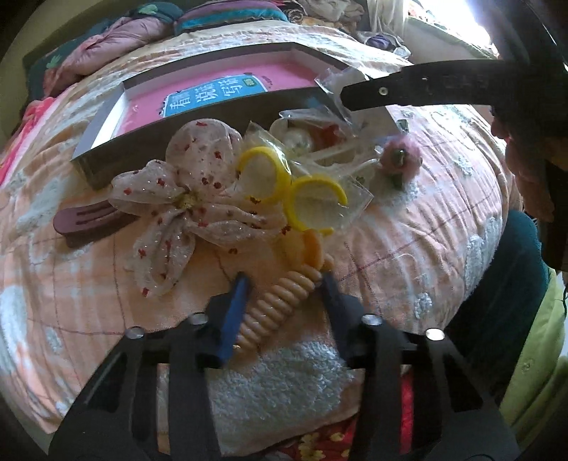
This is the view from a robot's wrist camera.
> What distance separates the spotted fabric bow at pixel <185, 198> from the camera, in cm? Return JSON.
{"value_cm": 11.8}
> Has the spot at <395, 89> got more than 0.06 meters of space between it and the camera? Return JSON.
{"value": true}
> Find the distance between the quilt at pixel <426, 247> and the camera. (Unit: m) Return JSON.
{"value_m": 0.137}
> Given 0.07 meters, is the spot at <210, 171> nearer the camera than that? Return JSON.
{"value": false}
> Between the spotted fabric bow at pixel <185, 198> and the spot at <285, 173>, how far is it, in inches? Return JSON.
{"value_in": 2.4}
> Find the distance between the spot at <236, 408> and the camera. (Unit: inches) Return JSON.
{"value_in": 3.6}
